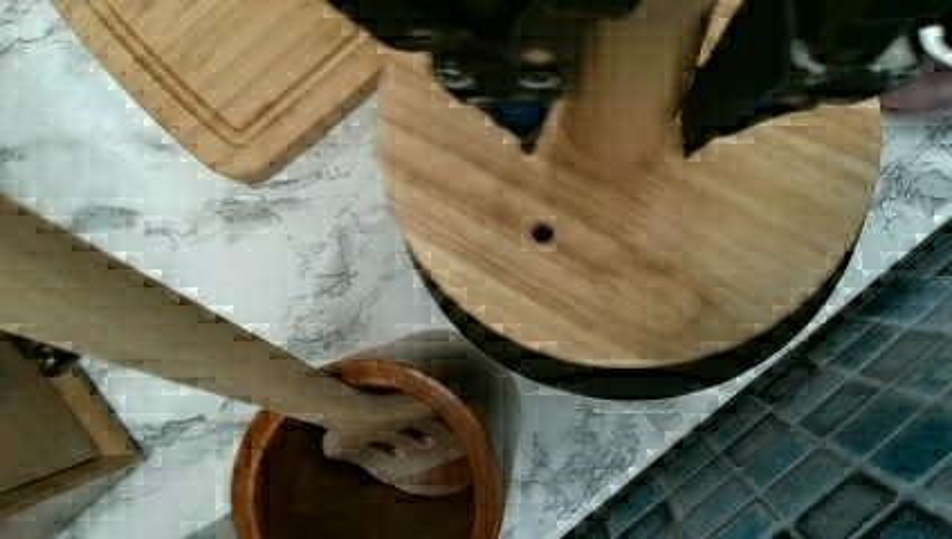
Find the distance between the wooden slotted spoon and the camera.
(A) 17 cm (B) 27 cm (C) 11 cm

C

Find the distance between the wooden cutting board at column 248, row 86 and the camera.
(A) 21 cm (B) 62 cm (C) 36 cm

C

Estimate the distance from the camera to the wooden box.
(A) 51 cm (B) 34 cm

B

